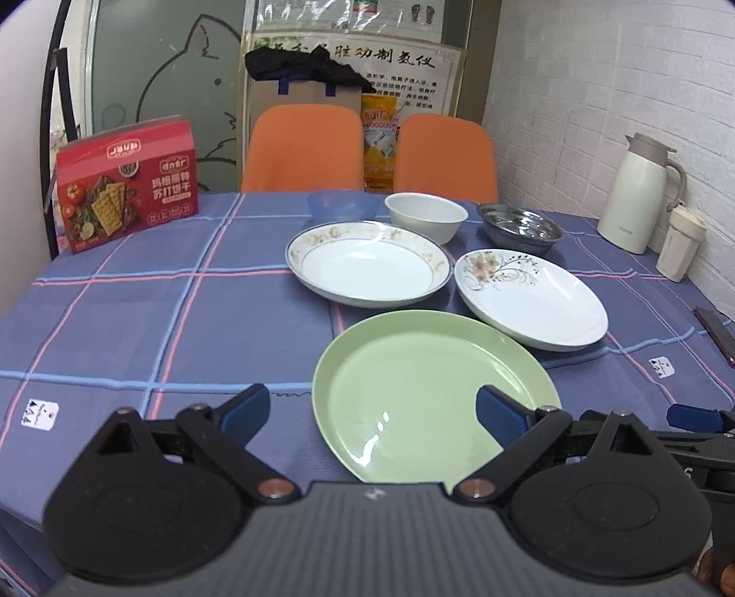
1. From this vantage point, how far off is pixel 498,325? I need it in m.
0.29 m
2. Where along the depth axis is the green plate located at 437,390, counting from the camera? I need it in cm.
25 cm
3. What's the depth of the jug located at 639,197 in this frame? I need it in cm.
53 cm
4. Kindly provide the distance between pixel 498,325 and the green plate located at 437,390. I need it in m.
0.08 m
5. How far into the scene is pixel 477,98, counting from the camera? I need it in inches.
52 in
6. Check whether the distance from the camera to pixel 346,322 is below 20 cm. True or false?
false
